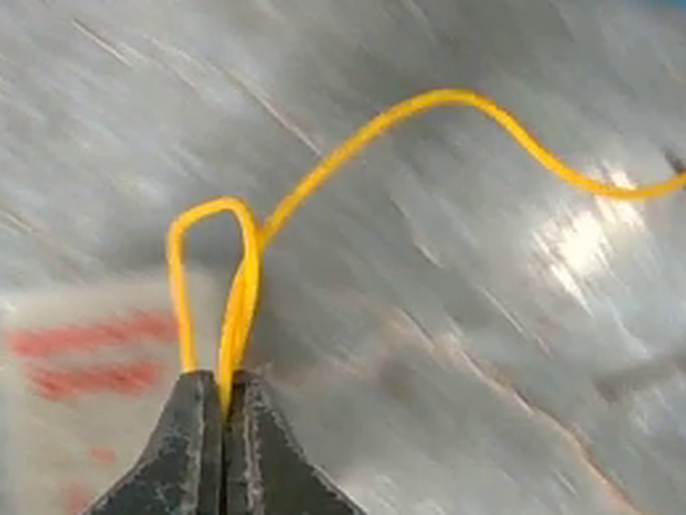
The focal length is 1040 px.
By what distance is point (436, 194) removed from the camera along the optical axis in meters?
0.254

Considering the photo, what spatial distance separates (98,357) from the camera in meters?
0.257

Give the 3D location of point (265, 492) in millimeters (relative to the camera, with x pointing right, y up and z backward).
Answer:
(-7, -22, -96)

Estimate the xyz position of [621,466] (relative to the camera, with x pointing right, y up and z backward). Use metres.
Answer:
(0.061, -0.046, -0.235)

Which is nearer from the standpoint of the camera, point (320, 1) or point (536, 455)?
point (536, 455)

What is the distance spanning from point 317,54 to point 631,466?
0.411ft

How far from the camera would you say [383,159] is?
260 mm

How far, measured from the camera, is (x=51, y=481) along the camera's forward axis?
0.261 metres

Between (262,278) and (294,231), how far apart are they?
0.015 metres

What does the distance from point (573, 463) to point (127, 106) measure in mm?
153

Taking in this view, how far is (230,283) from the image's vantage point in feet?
0.867

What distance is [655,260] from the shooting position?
235 mm

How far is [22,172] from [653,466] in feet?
0.631

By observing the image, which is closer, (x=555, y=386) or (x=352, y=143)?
(x=555, y=386)

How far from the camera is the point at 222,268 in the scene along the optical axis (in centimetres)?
27.2

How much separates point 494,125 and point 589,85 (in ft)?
0.076

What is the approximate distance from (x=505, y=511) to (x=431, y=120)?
0.095 meters

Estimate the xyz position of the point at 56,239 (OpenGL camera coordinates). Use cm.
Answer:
(-8.4, 0.5, -29.8)

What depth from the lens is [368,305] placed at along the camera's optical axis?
26.0 cm

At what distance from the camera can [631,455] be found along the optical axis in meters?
0.235
